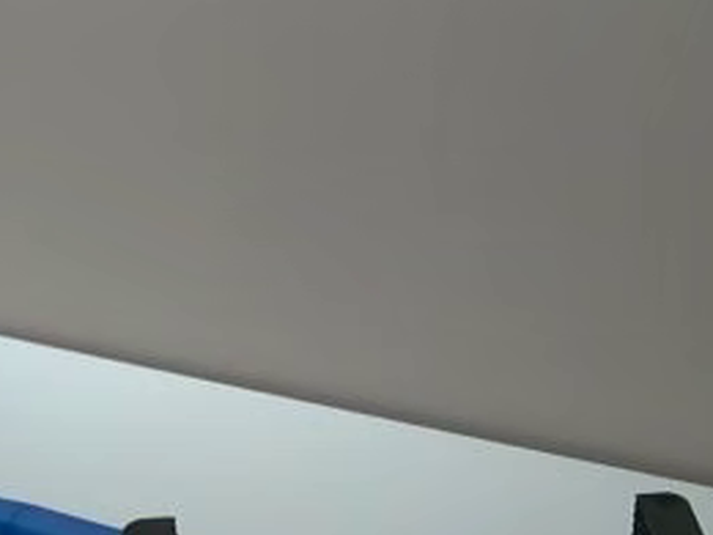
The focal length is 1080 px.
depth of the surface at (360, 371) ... 64 centimetres
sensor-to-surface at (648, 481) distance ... 57 centimetres
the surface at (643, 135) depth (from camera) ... 53 centimetres
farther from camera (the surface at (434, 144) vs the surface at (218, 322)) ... The surface at (218, 322)
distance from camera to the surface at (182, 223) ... 64 centimetres
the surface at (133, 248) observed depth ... 66 centimetres
